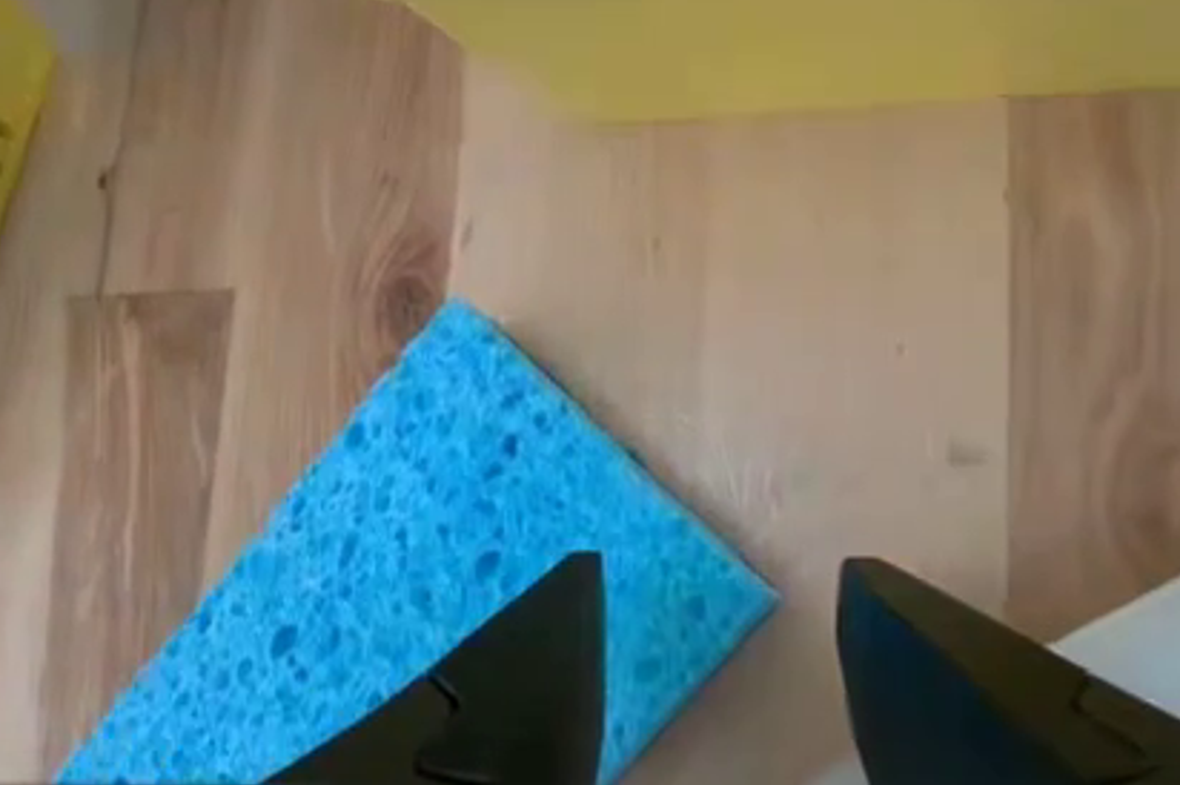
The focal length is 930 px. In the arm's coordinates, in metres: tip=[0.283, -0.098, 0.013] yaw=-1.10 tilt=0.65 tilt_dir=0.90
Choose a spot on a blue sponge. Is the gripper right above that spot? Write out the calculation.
Blue sponge: at (474, 482)
Where the gripper would land: (759, 607)
Error right in the picture ≈ -0.041 m
Error up in the picture ≈ 0.019 m
Picture right, in the arm's axes = (cos(yaw), sin(yaw)) = (cos(-1.10), sin(-1.10)) = (0.454, -0.891)
Picture up, in the arm's axes = (-sin(yaw), cos(yaw)) = (0.891, 0.454)
Move = error right × picture right + error up × picture up = -0.041 × (0.454, -0.891) + 0.019 × (0.891, 0.454) = (-0.002, 0.045) m
Goal = tip + move = (0.283, -0.098) + (-0.002, 0.045) = (0.281, -0.053) m
Length of the move = √((-0.002)² + 0.045²) = 0.045 m
Lined up (within 0.02 m)? 0.045 ≥ 0.02, so no
